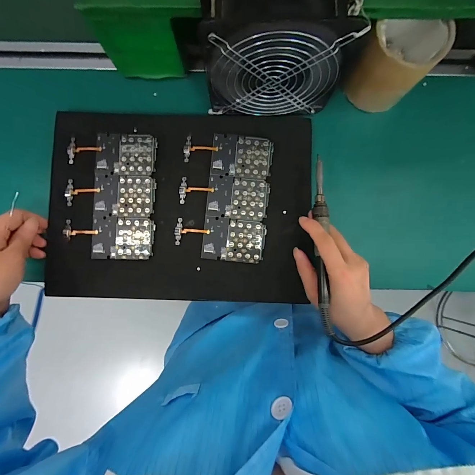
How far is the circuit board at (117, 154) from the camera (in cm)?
34.4
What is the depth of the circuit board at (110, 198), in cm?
34.1
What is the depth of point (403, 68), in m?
0.290
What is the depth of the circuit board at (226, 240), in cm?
33.9
